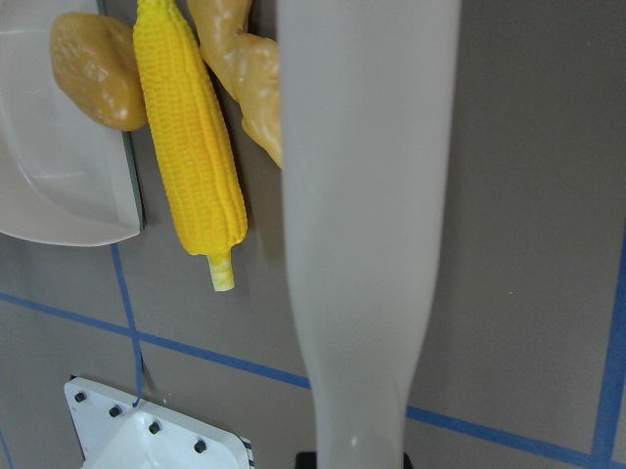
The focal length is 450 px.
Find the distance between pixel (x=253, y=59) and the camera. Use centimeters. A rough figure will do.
approx. 26 centimeters
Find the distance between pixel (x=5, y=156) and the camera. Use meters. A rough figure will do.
approx. 0.42 meters
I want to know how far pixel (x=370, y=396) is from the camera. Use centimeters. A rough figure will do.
approx. 12 centimeters
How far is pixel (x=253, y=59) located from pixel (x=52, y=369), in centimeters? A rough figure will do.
approx. 50 centimeters
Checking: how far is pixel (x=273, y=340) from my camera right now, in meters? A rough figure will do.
approx. 0.36 meters
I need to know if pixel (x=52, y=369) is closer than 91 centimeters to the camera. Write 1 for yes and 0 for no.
1
